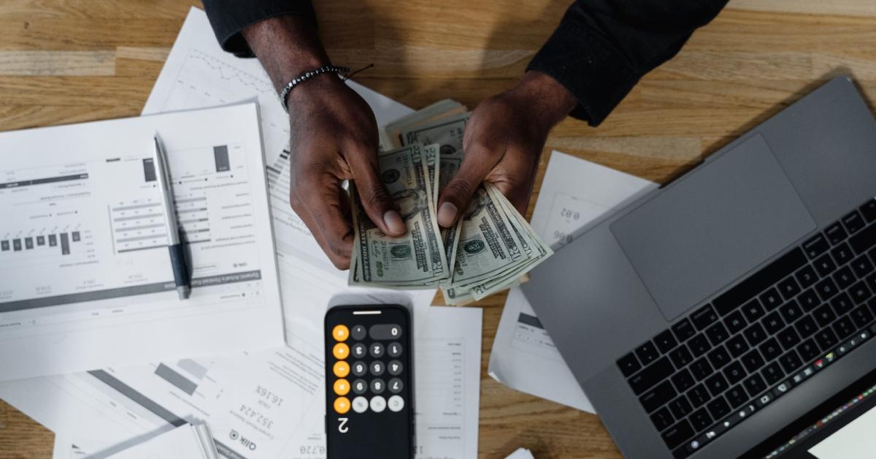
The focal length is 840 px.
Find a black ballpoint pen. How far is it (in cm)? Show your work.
Pixel: (172, 224)
Edge pixels: (157, 135), (185, 298)
Span in pixels = √((185 - 157)² + (298 - 135)²) = 165 px
Physical span ≈ 14.4 cm
Distance = focal length × physical span / span in pixels = 840 × 14.4 / 165 = 73.3 cm
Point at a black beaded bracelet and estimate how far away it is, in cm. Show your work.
Pixel: (307, 77)
Edge pixels: (279, 96), (347, 66)
Span in pixels = √((347 - 279)² + (96 - 66)²) = 74 px
Physical span ≈ 6.2 cm
Distance = focal length × physical span / span in pixels = 840 × 6.2 / 74 = 70.4 cm
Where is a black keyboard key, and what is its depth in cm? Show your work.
Pixel: (761, 280)
Edge pixels: (717, 307), (804, 254)
Span in pixels = √((804 - 717)² + (307 - 254)²) = 102 px
Physical span ≈ 8.9 cm
Distance = focal length × physical span / span in pixels = 840 × 8.9 / 102 = 73.3 cm
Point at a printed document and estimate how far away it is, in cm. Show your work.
Pixel: (557, 228)
Edge pixels: (524, 392), (588, 161)
Span in pixels = √((588 - 524)² + (392 - 161)²) = 240 px
Physical span ≈ 21.4 cm
Distance = focal length × physical span / span in pixels = 840 × 21.4 / 240 = 74.9 cm
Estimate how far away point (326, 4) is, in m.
0.759
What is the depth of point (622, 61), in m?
0.697
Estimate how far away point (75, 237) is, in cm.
74.0
